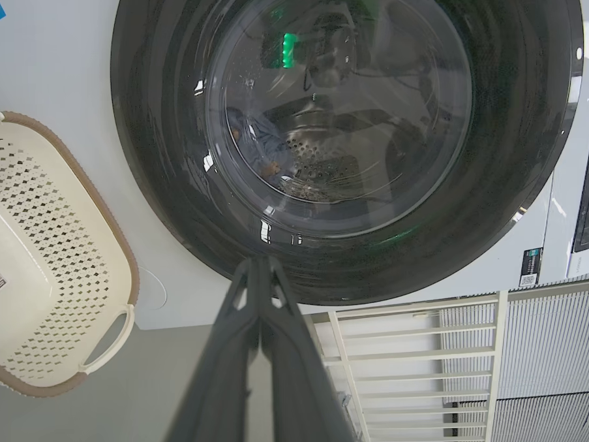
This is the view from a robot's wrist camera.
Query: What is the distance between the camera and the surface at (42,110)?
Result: approximately 36.2 cm
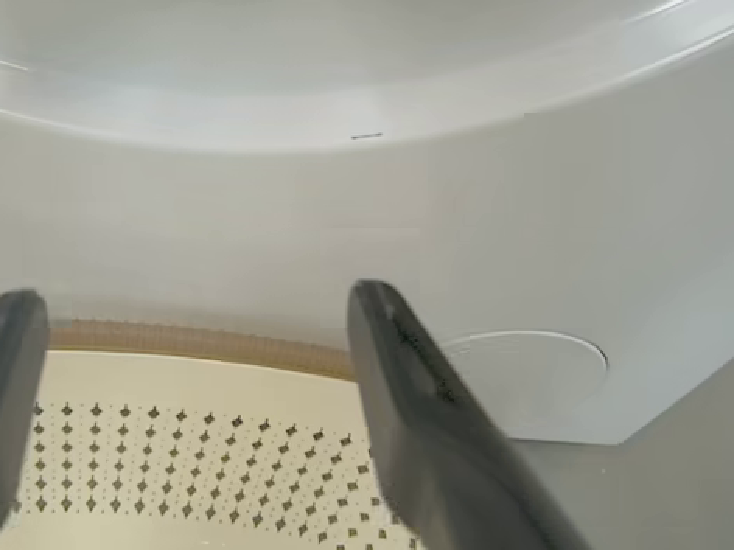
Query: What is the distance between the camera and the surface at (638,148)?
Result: approximately 26.6 cm
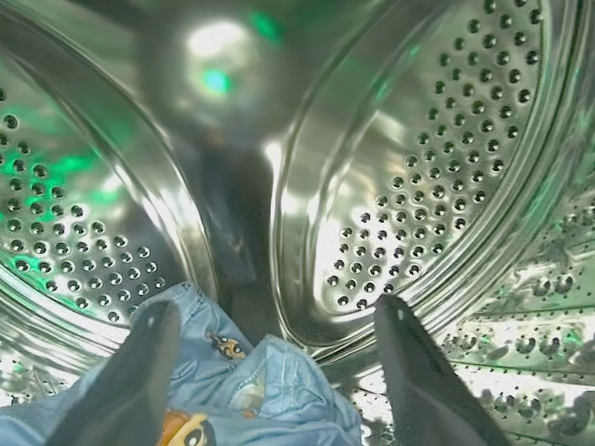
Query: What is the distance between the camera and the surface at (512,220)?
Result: approximately 37.9 cm
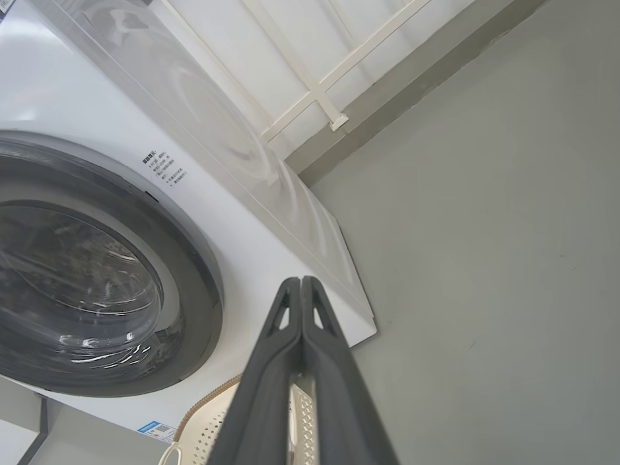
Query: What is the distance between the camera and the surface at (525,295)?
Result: approximately 48.3 cm
